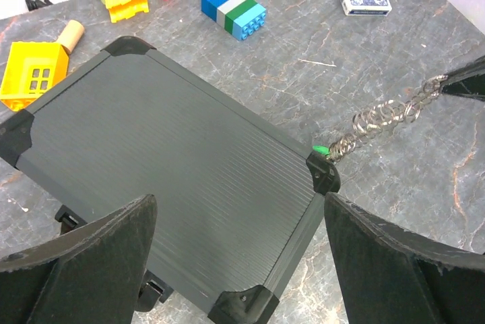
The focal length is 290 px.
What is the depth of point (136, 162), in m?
0.298
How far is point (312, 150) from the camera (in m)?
0.340
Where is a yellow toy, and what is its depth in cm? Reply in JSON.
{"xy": [37, 64], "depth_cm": 41.8}
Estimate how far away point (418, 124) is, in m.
0.489
